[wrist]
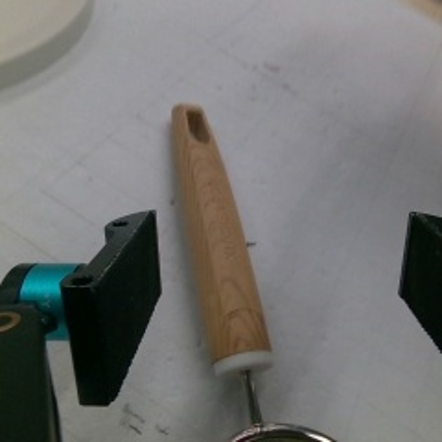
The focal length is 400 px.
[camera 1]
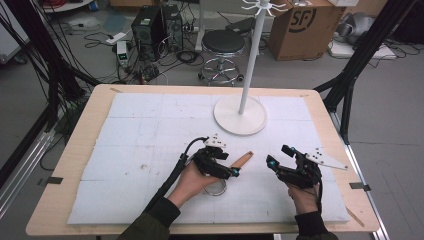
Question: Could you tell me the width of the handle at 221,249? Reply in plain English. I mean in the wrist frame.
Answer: 2.0 cm or so.

